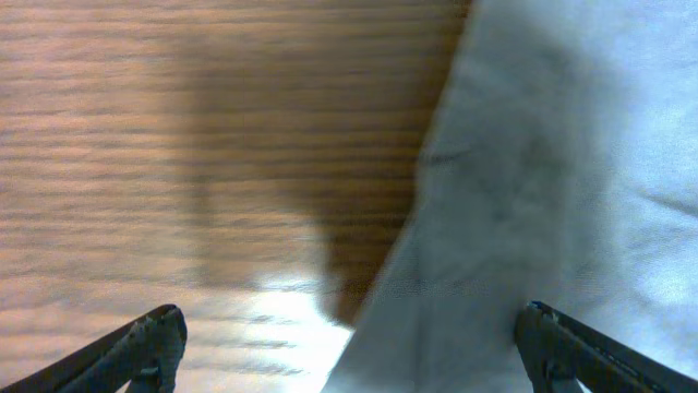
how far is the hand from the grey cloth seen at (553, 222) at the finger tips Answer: 84 mm
